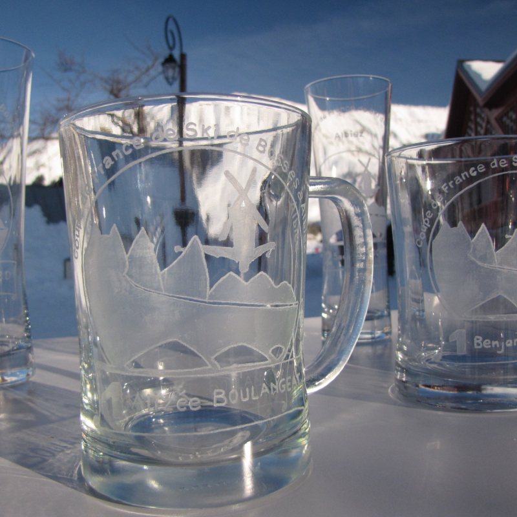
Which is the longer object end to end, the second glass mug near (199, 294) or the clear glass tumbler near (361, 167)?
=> The clear glass tumbler
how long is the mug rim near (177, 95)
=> Roughly 9 centimeters
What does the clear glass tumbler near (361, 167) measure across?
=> Roughly 5 centimeters
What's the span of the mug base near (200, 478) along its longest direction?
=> Roughly 8 centimeters
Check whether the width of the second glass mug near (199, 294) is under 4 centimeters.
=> No
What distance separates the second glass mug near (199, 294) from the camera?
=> Roughly 28 centimeters
